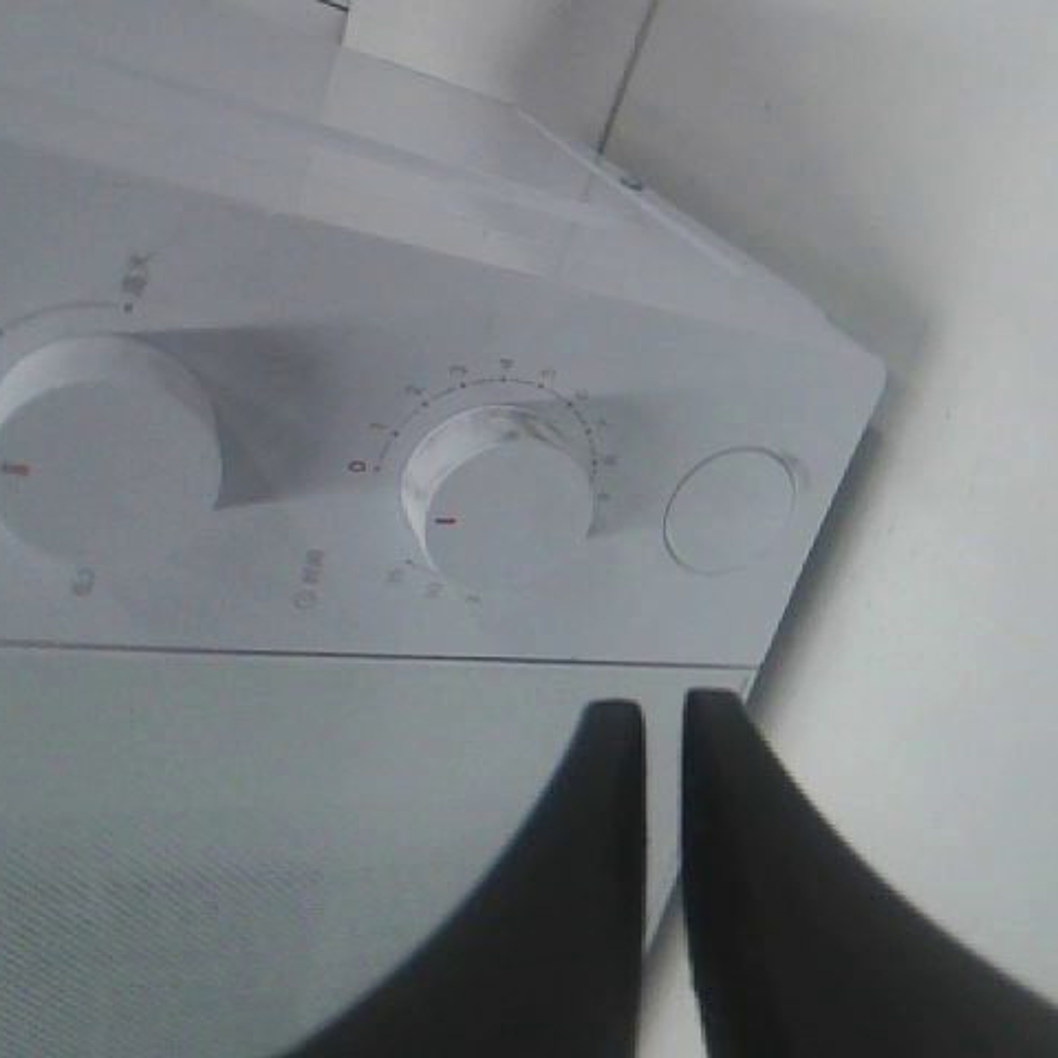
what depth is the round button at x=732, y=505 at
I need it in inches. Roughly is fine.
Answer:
It's roughly 10 inches from the lens.
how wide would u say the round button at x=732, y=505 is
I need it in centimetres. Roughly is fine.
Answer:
Probably around 3 centimetres.
